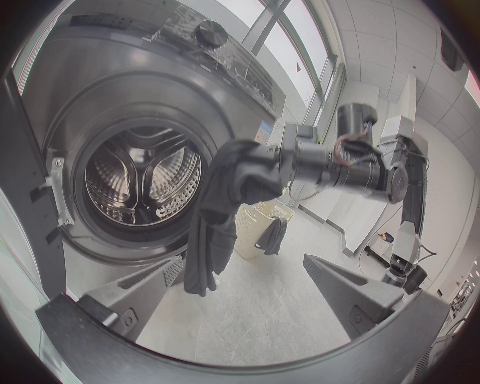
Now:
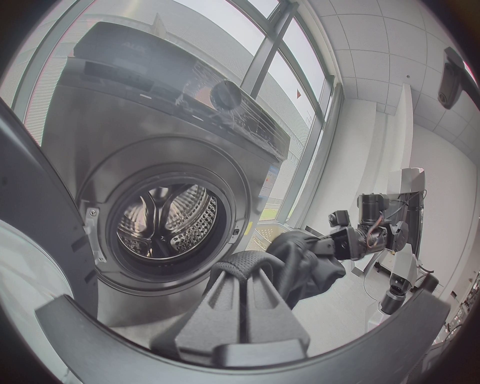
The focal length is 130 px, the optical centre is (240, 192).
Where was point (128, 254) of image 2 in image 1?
[100, 217]
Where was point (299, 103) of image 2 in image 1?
[298, 79]
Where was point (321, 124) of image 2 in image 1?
[320, 102]
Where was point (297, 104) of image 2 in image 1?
[295, 80]
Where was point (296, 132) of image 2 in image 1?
[292, 109]
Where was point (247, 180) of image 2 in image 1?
[234, 133]
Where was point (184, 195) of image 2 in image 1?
[171, 162]
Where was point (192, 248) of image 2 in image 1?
[174, 214]
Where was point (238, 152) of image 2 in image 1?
[222, 97]
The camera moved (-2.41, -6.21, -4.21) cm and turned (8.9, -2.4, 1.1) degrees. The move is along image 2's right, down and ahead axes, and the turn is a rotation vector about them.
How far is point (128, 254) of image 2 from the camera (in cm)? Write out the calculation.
Match in image 1: (100, 217)
Lens distortion: too large to triangulate
Depth ≈ 25.5 cm
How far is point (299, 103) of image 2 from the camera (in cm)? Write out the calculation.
Match in image 1: (298, 79)
Lens distortion: too large to triangulate
Depth ≈ 138.4 cm
